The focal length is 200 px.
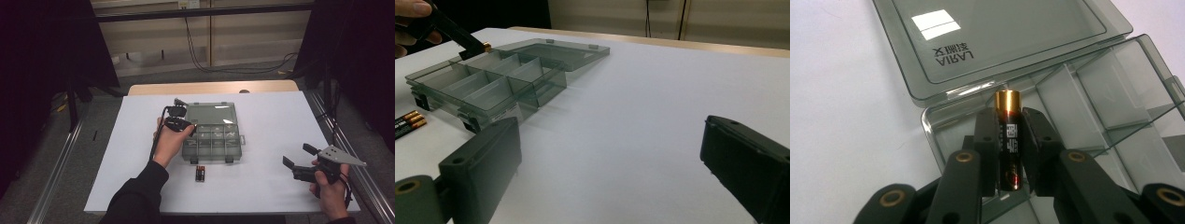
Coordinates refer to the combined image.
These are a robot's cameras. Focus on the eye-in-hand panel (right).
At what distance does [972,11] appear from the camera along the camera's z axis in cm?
17.5

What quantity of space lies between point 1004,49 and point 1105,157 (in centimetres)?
11.3

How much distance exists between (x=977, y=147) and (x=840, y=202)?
102 millimetres

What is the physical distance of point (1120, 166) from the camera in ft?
0.583

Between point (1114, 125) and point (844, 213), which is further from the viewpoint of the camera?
point (1114, 125)

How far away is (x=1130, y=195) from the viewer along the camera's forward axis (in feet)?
0.203

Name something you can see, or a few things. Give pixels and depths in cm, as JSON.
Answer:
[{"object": "battery", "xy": [1008, 136], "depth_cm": 9.6}, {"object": "box lid", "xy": [1001, 41], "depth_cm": 17.6}]

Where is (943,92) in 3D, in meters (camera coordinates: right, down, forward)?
(-0.026, -0.011, 0.117)

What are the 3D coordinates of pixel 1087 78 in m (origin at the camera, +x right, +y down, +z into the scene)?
(0.090, -0.030, 0.182)

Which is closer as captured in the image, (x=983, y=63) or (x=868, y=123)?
(x=868, y=123)

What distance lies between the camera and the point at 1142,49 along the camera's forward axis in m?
0.174

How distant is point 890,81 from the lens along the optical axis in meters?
0.144

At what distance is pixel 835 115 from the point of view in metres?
0.129

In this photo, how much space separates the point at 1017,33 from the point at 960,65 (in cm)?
6.6

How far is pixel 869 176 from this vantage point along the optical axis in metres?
0.126

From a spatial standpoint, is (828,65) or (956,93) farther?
(828,65)

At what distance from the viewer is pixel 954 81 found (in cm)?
12.9

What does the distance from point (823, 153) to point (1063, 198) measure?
136 mm
